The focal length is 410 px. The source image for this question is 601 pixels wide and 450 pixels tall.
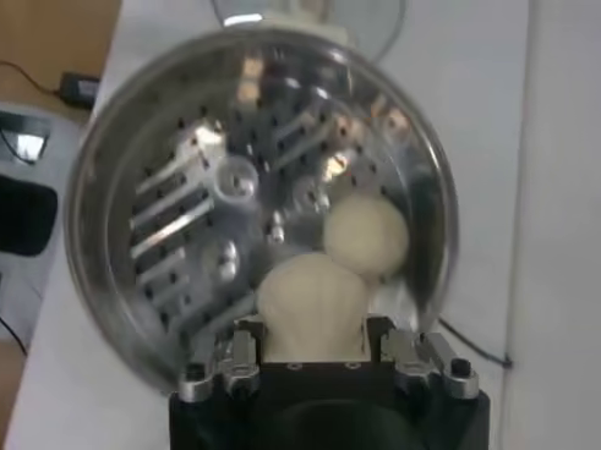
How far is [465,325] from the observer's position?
1.704 feet

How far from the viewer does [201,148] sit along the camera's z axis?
0.378 meters

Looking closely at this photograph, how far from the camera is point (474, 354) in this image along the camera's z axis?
20.26 inches

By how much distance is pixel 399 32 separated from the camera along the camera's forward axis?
568 millimetres

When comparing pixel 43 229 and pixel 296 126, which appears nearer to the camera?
pixel 296 126

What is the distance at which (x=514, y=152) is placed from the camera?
563 mm

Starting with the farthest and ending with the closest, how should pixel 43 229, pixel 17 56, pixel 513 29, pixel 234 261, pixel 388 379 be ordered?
1. pixel 17 56
2. pixel 43 229
3. pixel 513 29
4. pixel 234 261
5. pixel 388 379

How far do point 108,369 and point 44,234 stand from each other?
0.664 m

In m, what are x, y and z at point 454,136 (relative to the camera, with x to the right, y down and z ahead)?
(0.210, -0.121, 0.555)

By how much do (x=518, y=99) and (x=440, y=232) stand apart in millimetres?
372

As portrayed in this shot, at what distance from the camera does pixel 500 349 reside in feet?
1.705

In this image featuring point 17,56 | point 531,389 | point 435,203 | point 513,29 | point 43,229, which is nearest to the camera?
point 435,203

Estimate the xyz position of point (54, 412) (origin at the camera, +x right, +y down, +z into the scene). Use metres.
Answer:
(-0.273, 0.208, 0.442)

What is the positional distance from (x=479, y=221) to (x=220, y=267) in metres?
0.358

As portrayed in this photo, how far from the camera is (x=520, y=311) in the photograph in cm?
52.4

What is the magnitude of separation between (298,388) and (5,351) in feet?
4.444

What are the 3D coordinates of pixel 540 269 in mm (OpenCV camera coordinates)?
(308, 57, 520)

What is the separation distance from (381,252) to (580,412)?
38.2 centimetres

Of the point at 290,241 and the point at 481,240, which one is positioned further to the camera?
the point at 481,240

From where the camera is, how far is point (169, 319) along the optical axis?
0.347 meters

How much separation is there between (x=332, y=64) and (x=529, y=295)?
39.4 centimetres

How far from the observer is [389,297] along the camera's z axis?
1.171 feet

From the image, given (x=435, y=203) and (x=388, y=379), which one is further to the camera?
(x=435, y=203)
